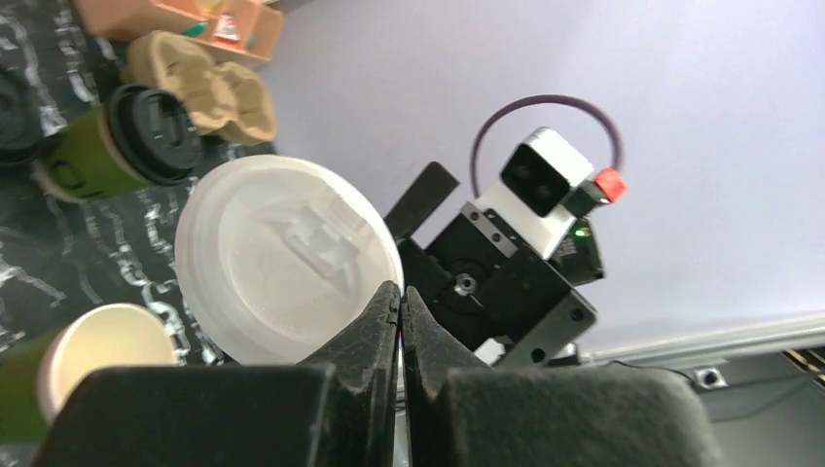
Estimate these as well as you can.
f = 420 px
From where the picture was taken, the black lid at pixel (x=153, y=130) is about 13 inches away.
From the image, the width of the green cup at pixel (x=129, y=148) is estimated at 3 inches.
The distance separating the black lid at pixel (x=153, y=130) and the green cup at pixel (x=129, y=148) is roughly 1 inch.
